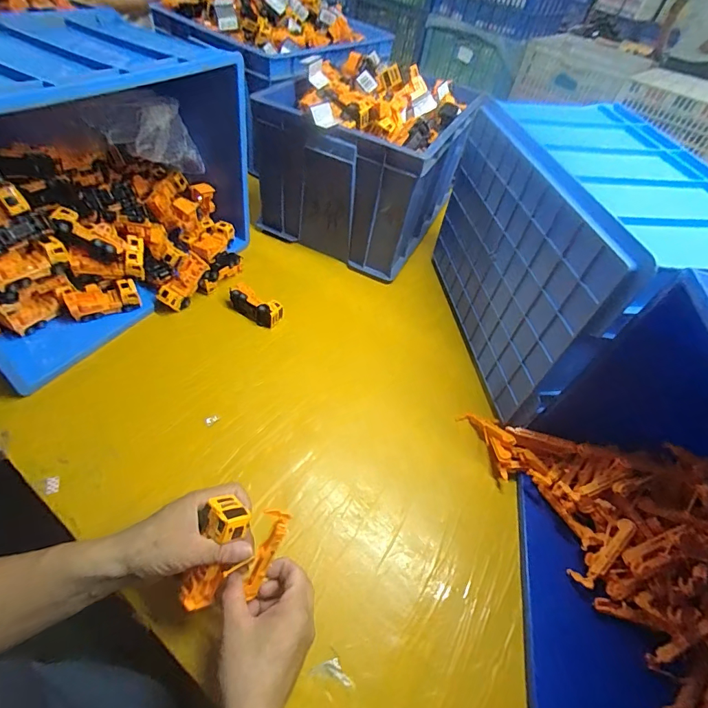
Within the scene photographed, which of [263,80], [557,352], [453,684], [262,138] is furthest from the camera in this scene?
[263,80]

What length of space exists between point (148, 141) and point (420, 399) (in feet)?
2.08

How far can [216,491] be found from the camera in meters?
0.42

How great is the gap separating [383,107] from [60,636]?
0.92 meters

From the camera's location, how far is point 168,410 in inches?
22.87

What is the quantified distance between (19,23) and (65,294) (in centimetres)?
36.4

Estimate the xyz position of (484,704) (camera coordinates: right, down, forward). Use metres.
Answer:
(0.138, 0.370, 0.414)

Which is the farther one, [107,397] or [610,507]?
[107,397]

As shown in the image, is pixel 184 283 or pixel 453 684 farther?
pixel 184 283

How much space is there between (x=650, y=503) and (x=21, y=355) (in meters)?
0.90

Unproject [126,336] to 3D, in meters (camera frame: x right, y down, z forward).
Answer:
(-0.378, -0.029, 0.652)

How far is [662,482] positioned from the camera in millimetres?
525

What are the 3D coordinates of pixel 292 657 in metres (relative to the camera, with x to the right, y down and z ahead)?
(-0.054, 0.265, 0.343)

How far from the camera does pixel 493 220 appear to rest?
2.182 feet

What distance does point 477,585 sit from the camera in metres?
0.49

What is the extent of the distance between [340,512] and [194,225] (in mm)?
595

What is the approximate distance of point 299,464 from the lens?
1.827 feet

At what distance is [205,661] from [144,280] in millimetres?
566

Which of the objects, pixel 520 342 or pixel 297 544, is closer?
pixel 297 544

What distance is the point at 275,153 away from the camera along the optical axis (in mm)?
773

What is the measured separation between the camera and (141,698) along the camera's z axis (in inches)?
15.13

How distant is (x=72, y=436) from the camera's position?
1.722 ft

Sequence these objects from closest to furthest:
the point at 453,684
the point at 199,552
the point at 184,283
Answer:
the point at 199,552
the point at 453,684
the point at 184,283
